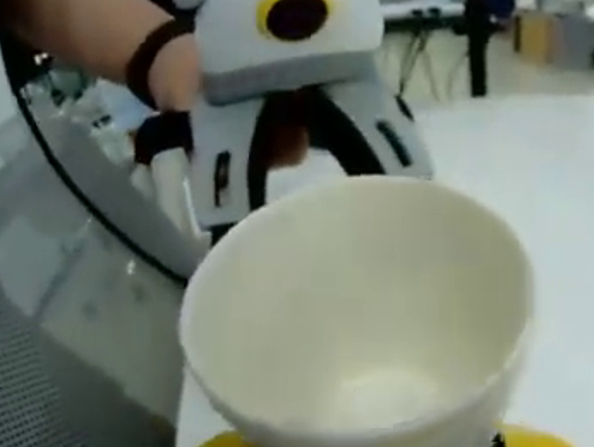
(1) Measure the straight-line distance from point (306, 136) to point (390, 18).
Options: 66.5 centimeters | 36.1 centimeters | 19.6 centimeters
Solution: 36.1 centimeters
(2) Measure the straight-line distance from point (548, 289) to point (519, 26).
Options: 948.0 centimeters | 541.6 centimeters
Solution: 541.6 centimeters
(3) Measure the straight-line distance from point (273, 184) to point (399, 238).
Options: 28.6 centimeters | 18.3 centimeters
Solution: 28.6 centimeters
(4) What depth does the camera see point (306, 136) at?
Options: 39.1 centimeters | 20.2 centimeters
Solution: 20.2 centimeters
